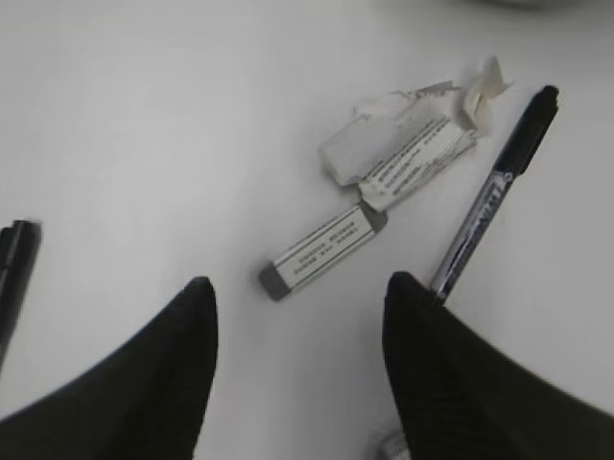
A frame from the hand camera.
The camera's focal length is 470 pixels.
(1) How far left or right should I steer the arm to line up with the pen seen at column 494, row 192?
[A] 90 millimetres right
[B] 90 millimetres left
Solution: A
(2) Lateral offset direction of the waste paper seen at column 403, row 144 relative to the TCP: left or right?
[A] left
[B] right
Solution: B
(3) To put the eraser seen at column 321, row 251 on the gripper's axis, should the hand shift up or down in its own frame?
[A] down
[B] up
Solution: A
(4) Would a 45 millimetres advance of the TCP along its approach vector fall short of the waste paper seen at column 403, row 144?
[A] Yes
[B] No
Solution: A
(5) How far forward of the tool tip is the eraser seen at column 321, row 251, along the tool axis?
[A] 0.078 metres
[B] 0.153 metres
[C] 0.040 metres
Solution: A
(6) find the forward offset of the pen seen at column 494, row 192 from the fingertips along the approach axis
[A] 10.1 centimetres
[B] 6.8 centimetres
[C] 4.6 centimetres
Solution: A
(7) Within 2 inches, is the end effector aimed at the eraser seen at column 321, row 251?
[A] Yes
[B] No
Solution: A
